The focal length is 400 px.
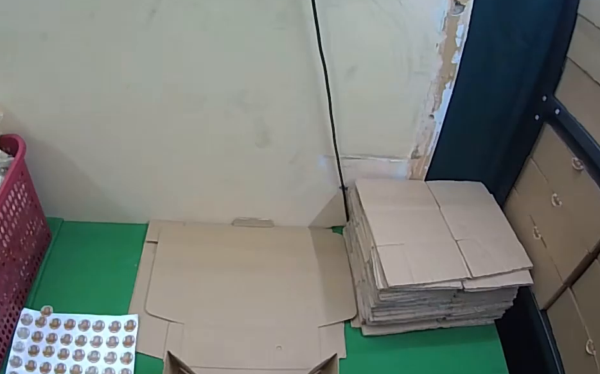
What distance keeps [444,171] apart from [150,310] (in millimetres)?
781

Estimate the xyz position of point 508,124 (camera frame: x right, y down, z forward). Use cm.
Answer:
(49.8, -15.1, 82.8)

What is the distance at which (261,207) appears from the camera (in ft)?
3.338

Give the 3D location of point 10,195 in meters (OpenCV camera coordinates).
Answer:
(-0.615, 0.009, 0.683)

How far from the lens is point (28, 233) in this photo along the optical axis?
2.508 feet

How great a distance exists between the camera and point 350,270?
95.7 centimetres

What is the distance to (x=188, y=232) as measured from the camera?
0.992m

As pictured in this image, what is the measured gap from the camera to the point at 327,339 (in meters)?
0.819

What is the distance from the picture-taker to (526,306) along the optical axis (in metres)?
0.809

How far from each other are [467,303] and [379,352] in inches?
9.26

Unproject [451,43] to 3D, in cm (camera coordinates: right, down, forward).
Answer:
(32.3, -29.5, 73.8)

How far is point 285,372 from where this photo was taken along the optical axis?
2.467ft

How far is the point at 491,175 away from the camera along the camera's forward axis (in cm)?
92.2

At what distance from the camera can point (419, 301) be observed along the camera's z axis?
0.797 meters
